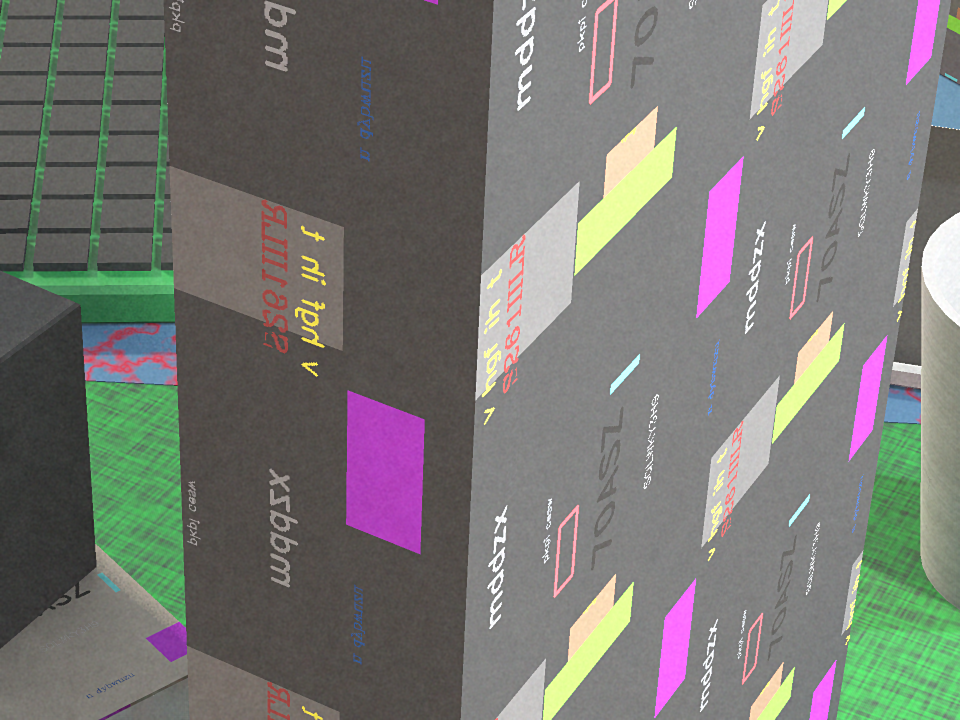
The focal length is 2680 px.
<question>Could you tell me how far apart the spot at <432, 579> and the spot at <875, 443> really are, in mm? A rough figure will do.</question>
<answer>Around 219mm.</answer>
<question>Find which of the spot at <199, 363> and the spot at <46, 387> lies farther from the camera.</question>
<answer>The spot at <46, 387>.</answer>
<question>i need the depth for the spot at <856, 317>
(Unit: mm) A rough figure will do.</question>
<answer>Around 564mm.</answer>
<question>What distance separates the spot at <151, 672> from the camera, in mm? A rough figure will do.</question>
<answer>Around 637mm.</answer>
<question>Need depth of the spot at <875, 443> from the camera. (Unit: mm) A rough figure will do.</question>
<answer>Around 613mm.</answer>
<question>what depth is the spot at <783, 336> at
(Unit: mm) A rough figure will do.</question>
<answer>Around 521mm.</answer>
